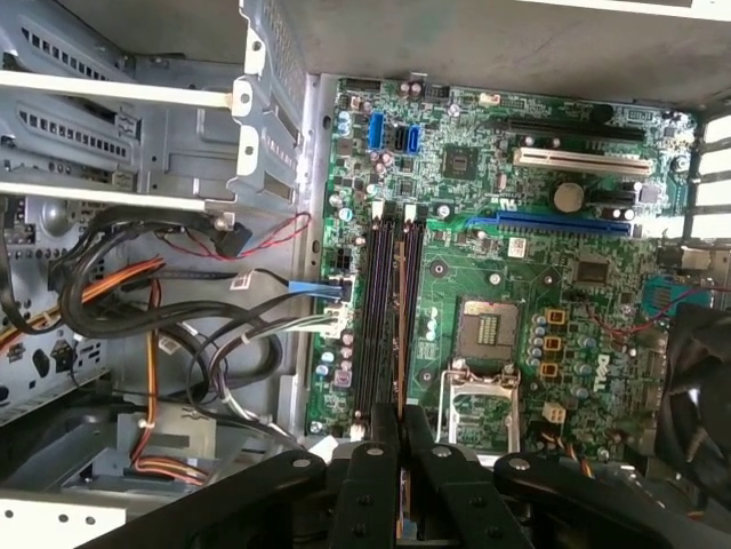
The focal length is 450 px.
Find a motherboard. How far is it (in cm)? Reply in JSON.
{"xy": [491, 248], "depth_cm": 30.3}
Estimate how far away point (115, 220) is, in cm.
21.4
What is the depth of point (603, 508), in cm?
8.9
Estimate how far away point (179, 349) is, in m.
0.31
